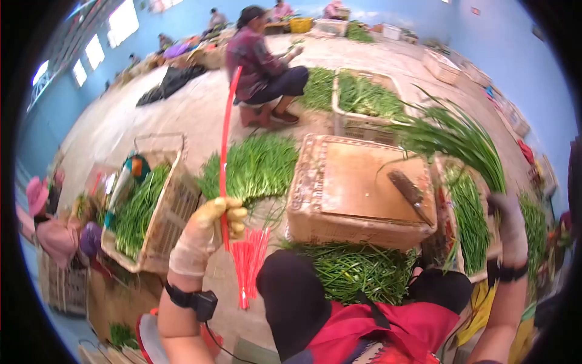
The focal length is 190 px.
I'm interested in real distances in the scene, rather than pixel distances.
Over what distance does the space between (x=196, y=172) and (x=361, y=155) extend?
1.085 m

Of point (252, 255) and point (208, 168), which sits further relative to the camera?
point (208, 168)

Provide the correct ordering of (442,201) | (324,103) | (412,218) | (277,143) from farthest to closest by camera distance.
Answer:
(324,103), (277,143), (442,201), (412,218)

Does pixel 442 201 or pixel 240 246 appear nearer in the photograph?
pixel 442 201

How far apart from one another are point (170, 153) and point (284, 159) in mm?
702

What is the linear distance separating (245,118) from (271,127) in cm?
21.3

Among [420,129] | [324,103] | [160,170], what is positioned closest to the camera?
[420,129]

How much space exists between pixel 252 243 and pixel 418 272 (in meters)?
0.875

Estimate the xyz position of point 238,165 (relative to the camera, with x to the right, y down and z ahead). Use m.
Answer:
(-0.390, -0.116, 1.135)

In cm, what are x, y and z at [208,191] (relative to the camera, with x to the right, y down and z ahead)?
(-57.8, 4.9, 108.2)

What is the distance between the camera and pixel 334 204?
62.2 cm

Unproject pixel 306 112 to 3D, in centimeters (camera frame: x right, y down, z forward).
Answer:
(5.5, -58.7, 146.0)

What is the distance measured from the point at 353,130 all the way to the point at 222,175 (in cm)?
87.7

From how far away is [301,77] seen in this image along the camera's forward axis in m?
1.115

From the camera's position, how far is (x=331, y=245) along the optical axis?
796mm

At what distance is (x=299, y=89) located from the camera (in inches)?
46.87

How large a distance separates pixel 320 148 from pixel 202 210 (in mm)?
583

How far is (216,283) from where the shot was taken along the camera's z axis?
0.822 meters

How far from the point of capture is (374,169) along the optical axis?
68.1 centimetres

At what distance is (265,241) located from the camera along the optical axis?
92.9 centimetres

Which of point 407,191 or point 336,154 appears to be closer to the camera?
point 407,191

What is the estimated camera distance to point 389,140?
1086mm

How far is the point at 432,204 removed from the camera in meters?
0.611
